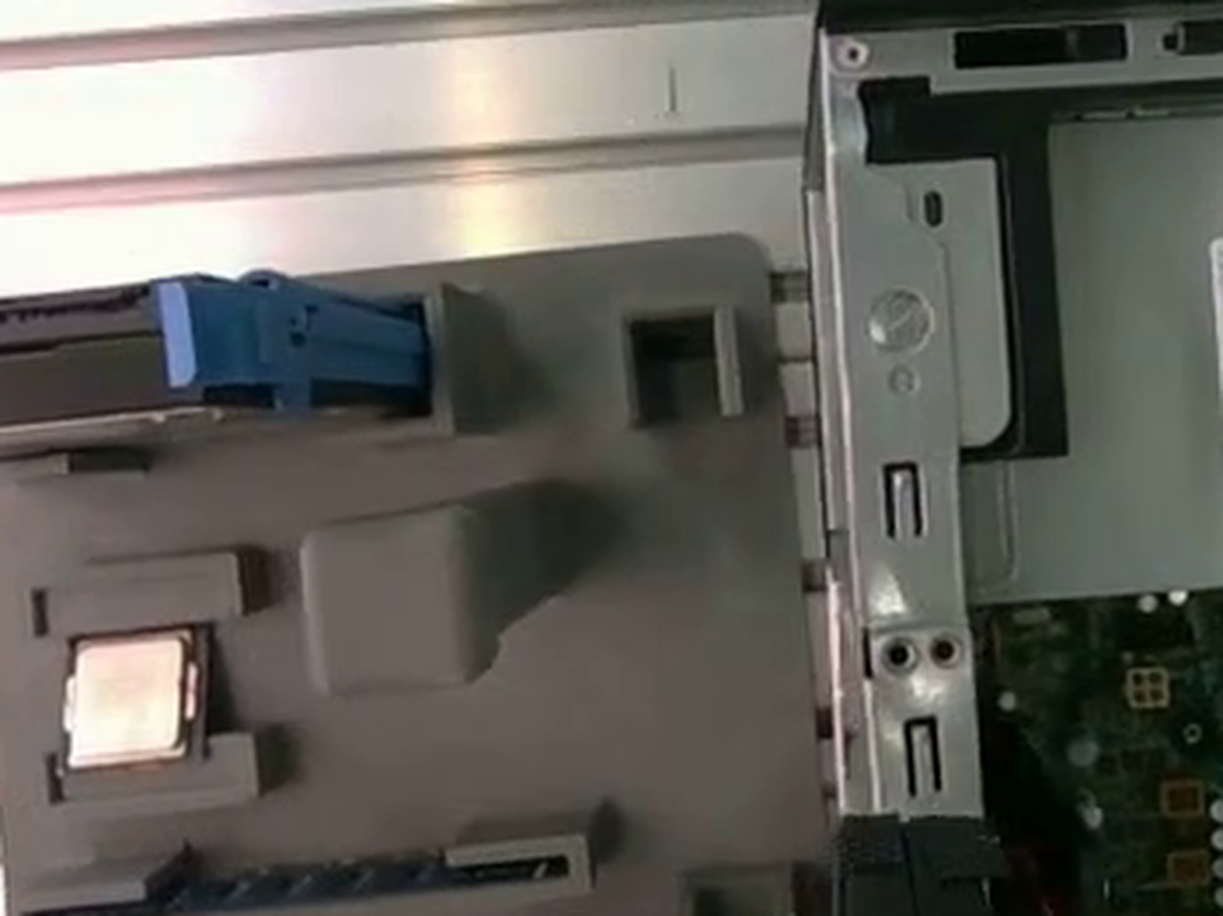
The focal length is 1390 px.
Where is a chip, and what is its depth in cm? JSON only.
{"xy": [134, 684], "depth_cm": 35.5}
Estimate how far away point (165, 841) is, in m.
0.360
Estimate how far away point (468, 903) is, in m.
0.359
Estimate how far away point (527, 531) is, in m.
0.333
